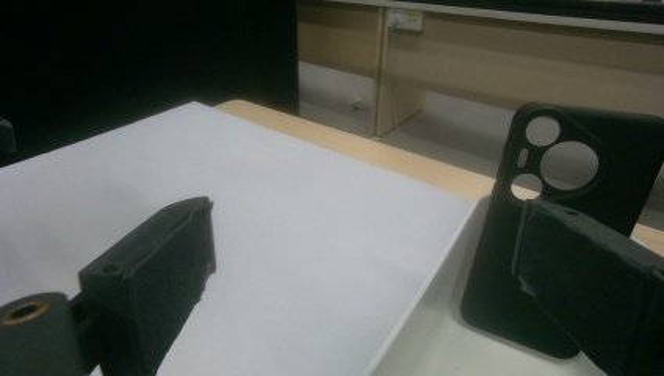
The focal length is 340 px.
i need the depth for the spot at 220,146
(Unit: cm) 50.2
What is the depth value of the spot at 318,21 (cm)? 177.4
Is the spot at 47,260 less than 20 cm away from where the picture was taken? No.
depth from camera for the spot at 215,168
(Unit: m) 0.453
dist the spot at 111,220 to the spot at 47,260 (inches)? 2.6
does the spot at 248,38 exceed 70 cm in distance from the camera Yes.
